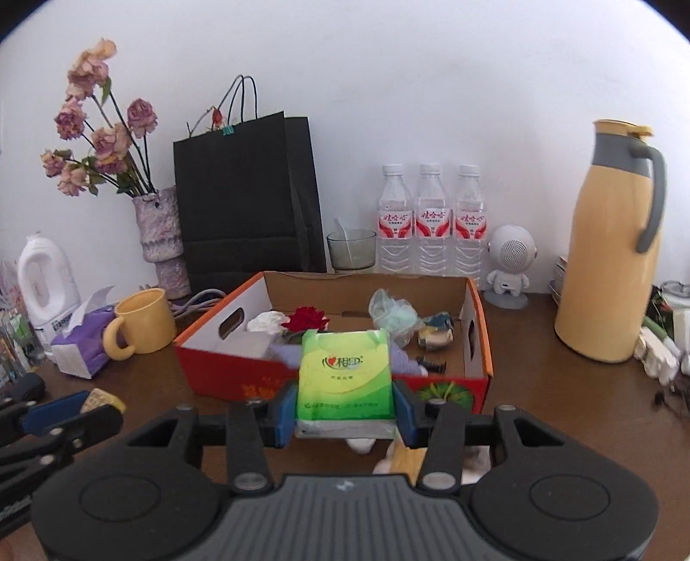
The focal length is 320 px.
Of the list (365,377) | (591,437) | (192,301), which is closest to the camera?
(365,377)

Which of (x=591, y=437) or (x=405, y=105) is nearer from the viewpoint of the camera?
(x=591, y=437)

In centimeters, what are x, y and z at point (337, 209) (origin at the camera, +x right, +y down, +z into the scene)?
(-1.7, -19.1, 58.0)

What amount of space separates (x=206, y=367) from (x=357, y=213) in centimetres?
39.0

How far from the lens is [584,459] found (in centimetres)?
5.2

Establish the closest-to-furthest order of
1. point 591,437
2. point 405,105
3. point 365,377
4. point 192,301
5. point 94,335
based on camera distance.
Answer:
point 365,377 < point 591,437 < point 94,335 < point 405,105 < point 192,301

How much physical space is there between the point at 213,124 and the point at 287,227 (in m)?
0.26

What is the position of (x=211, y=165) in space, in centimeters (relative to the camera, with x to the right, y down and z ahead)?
(-23.7, -25.6, 48.5)

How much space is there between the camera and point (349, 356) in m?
0.15

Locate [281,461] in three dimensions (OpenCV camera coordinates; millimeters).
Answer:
(-59, 136, 267)

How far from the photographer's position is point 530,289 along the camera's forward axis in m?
0.55

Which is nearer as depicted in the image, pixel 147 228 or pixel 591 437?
pixel 591 437

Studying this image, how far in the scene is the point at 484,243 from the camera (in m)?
0.49

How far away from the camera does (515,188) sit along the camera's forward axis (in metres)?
0.48

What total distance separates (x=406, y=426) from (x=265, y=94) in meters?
0.63

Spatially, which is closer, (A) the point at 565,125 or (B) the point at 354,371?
(B) the point at 354,371

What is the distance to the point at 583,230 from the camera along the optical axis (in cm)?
32.5

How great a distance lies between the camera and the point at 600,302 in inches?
12.50

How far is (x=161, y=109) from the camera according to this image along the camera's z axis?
1.809 feet

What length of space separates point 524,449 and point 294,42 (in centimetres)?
67.2

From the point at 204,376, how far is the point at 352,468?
0.19 m

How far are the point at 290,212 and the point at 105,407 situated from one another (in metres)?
0.40

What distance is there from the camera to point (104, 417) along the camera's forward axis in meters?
0.13
